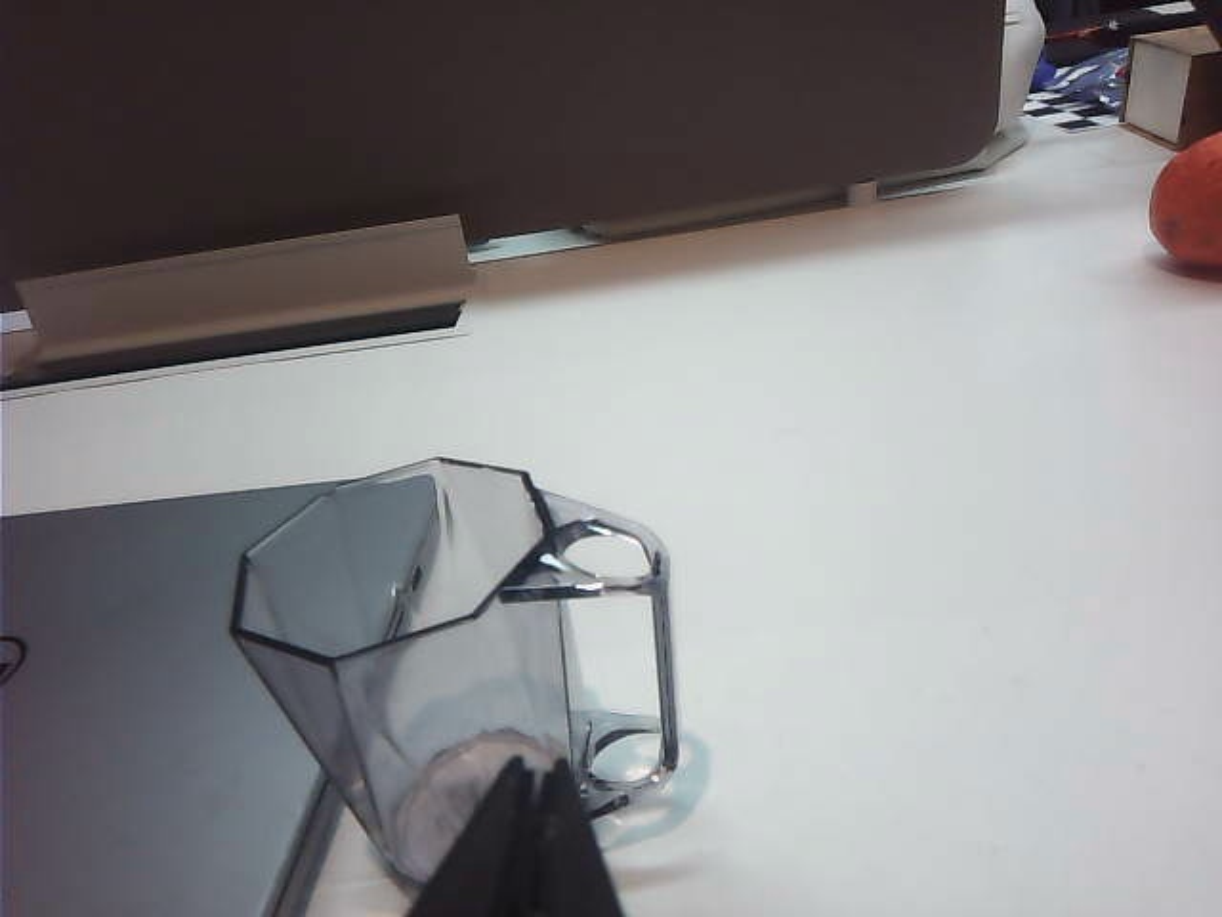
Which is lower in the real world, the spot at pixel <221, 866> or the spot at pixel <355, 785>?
the spot at pixel <221, 866>
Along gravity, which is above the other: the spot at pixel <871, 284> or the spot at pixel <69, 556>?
the spot at pixel <69, 556>
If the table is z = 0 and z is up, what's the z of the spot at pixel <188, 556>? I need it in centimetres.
2.1 centimeters
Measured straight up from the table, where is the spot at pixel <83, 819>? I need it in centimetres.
2.0 centimeters
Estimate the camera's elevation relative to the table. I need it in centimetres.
22.5 centimeters
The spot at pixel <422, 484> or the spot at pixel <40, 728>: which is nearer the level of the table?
the spot at pixel <40, 728>
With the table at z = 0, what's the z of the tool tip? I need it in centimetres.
14.6 centimeters
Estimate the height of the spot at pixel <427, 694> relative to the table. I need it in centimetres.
8.3 centimeters
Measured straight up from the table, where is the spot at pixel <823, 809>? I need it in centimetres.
0.0 centimeters
